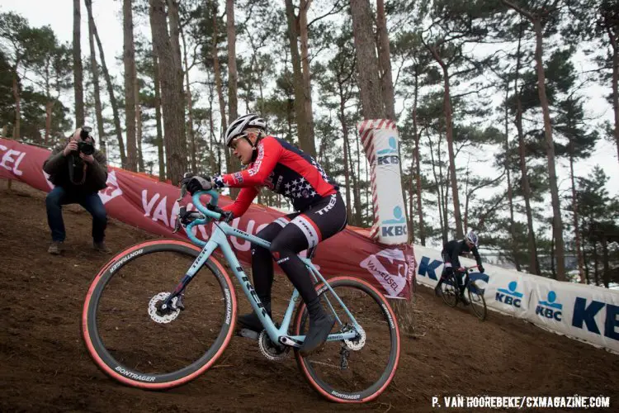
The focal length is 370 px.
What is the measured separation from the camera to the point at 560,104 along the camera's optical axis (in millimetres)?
24703

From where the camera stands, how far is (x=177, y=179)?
7867mm

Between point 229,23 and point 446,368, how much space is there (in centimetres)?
1306

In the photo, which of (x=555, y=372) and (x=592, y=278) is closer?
(x=555, y=372)

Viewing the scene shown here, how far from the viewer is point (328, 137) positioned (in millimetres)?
34344

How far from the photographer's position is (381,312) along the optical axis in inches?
134

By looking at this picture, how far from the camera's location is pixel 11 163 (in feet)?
26.5

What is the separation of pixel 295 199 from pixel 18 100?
3302 centimetres

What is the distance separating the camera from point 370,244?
5281 millimetres

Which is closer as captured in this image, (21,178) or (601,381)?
(601,381)

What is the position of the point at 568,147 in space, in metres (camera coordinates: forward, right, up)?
(27.12, 19.18, 4.37)

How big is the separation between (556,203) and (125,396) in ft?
65.5

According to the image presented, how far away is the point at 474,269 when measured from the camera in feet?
42.3

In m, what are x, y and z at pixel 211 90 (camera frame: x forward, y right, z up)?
(31.55, -8.43, 10.00)

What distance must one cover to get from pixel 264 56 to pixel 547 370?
83.0ft

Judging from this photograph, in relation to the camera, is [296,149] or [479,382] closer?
[296,149]

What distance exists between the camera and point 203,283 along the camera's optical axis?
323 centimetres

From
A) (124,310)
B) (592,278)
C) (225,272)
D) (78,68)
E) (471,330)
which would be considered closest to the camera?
(225,272)

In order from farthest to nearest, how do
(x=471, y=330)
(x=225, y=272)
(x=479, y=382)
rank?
(x=471, y=330)
(x=479, y=382)
(x=225, y=272)

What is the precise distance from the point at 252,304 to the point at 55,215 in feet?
11.9

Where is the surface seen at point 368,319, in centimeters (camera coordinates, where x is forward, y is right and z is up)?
(350, 56, -108)

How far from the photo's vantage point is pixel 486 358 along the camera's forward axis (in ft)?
19.3

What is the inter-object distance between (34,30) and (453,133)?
32.8 m
